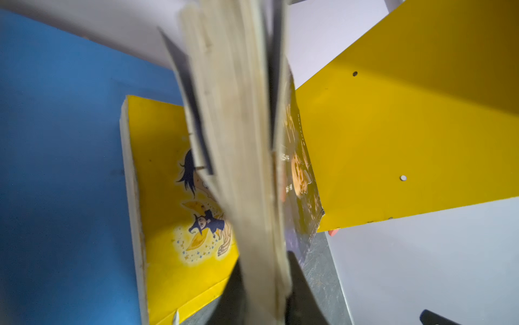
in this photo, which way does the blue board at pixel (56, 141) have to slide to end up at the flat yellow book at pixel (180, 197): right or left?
right

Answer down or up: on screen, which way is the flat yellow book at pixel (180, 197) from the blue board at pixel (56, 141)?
down

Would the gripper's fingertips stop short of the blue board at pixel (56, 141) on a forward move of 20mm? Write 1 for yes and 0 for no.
1

